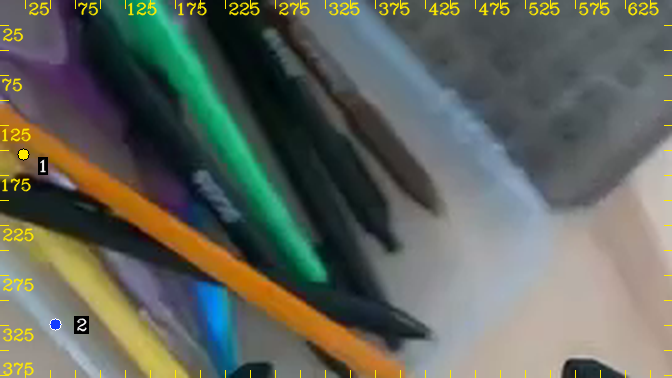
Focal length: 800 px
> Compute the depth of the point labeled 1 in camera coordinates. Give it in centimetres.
Its depth is about 24.9 cm.
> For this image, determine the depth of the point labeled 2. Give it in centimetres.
The camera is 25.1 cm from the point labeled 2.
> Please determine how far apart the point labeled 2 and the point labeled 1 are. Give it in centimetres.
Roughly 5.3 cm.
